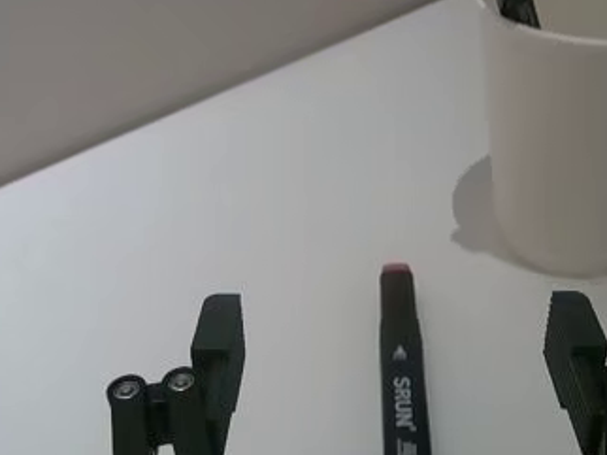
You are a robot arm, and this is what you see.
[request] The surface at x=585, y=382 and the pen at x=404, y=369: distance? Reply in plain English.
[reply] approx 100 mm
[request] The surface at x=110, y=318 and the surface at x=572, y=40: distance? Reply in plain English.
[reply] approx 208 mm
[request] The surface at x=266, y=444 and the surface at x=464, y=112: distance? Reply in plain English.
[reply] approx 221 mm
[request] The surface at x=491, y=219 and the surface at x=270, y=140: distance? Reply in plain English.
[reply] approx 131 mm
[request] How far is the pen at x=404, y=369 from where the picture was taken? Reply in plain English.
[reply] Estimated at 251 mm.
[request] At what distance from the camera does the surface at x=464, y=112 appear? Reply in plain English.
[reply] Somewhere near 399 mm.
